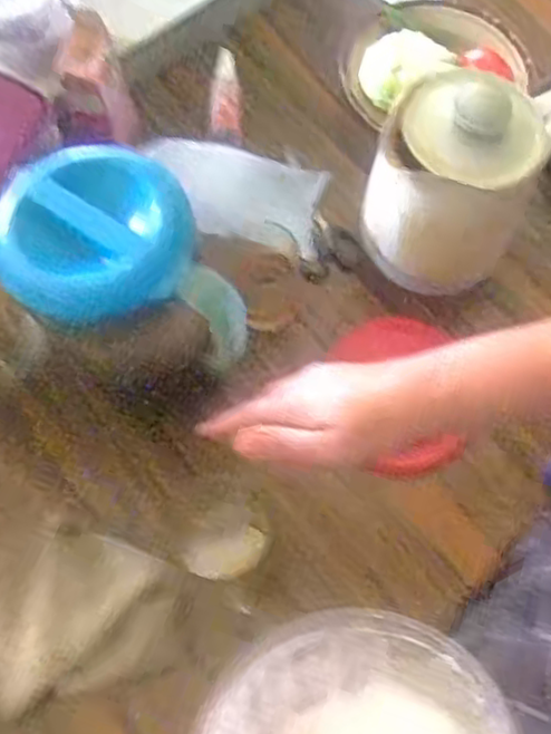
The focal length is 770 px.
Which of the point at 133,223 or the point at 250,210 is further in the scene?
the point at 250,210

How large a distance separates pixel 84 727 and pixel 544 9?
92.3 centimetres

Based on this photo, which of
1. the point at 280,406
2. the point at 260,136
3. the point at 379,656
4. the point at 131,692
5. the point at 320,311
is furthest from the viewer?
the point at 260,136

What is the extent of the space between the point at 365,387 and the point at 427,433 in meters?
0.043

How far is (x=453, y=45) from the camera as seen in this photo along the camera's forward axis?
32.93 inches

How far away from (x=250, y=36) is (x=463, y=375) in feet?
1.839

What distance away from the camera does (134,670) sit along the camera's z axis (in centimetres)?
61.8

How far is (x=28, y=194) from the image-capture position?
0.511m

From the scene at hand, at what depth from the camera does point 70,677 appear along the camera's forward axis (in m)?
0.618

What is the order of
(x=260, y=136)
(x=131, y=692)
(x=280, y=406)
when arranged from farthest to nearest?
(x=260, y=136), (x=131, y=692), (x=280, y=406)

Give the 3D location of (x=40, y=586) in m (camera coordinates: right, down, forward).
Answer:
(-0.179, 0.169, 0.641)

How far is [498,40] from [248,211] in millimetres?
358

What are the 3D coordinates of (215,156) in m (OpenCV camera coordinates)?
(-0.054, -0.201, 0.727)

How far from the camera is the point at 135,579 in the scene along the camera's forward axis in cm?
63.6

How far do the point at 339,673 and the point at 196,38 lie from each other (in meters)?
0.652

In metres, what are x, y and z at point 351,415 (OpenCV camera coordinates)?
(0.043, 0.025, 0.419)

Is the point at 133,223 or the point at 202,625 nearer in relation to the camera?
the point at 133,223

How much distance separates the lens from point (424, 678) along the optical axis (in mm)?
397

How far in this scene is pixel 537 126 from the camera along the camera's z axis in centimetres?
57.2

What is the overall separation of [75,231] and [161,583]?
0.956ft

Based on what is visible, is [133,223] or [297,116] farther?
[297,116]

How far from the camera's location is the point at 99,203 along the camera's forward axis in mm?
509

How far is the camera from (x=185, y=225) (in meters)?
0.514
